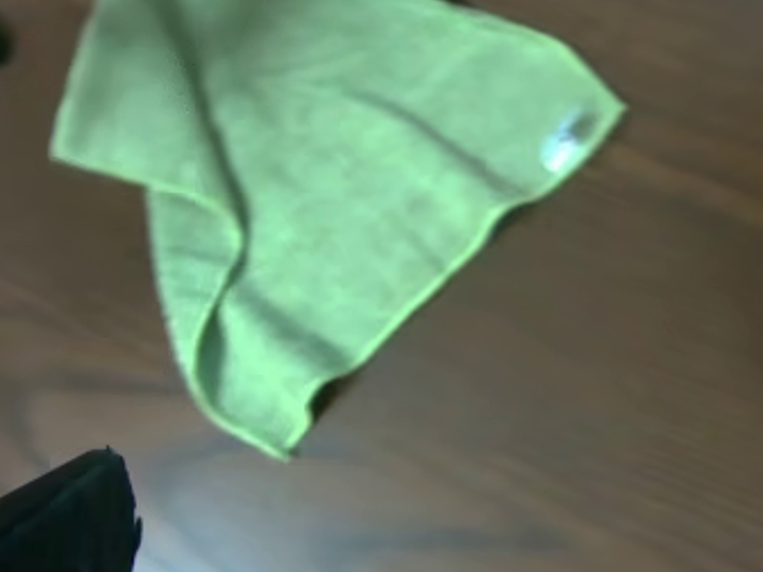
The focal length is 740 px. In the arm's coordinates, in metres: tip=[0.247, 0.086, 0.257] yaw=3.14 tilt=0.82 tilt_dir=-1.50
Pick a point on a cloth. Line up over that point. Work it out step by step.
Cloth: pixel (332, 114)
Going straight down, the gripper lands at: (524, 527)
Gap right in the picture ~ -0.106 m
Gap up in the picture ~ 0.222 m
Picture right, in the arm's axes = (cos(yaw), sin(yaw)) = (cos(3.14), sin(3.14)) = (-1.000, 0.002)
Picture up, in the arm's axes = (-sin(yaw), cos(yaw)) = (-0.002, -1.000)
Move = gap right * picture right + gap up * picture up = -0.106 * (-1.000, 0.002) + 0.222 * (-0.002, -1.000) = (0.106, -0.222) m
Goal = tip + move = (0.247, 0.086) + (0.106, -0.222) = (0.353, -0.136) m
Length of the move = sqrt(0.106**2 + (-0.222)**2) = 0.246 m
Already lined up (within 0.02 m)? 0.246 >= 0.02, so no
